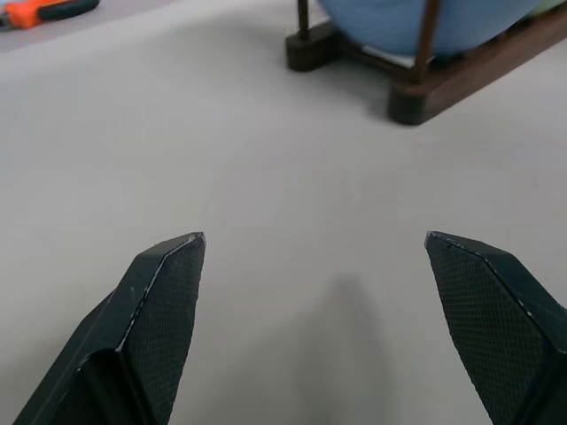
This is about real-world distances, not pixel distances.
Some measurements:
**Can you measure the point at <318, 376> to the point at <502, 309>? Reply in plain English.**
Straight-line distance, the point at <318, 376> to the point at <502, 309>: 5.5 centimetres.

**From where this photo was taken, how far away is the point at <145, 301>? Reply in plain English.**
Seen from the camera, the point at <145, 301> lies at a depth of 6.4 centimetres.

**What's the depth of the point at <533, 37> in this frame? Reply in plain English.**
Relative to the camera, the point at <533, 37> sits at a depth of 21.9 centimetres.

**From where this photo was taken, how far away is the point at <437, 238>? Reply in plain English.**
The depth of the point at <437, 238> is 9.6 centimetres.

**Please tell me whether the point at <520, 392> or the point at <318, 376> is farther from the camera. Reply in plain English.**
Comparing the point at <520, 392> with the point at <318, 376>, the object at greater depth is the point at <318, 376>.

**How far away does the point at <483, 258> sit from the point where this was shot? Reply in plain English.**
From the look of it, the point at <483, 258> is 7.5 centimetres from the camera.

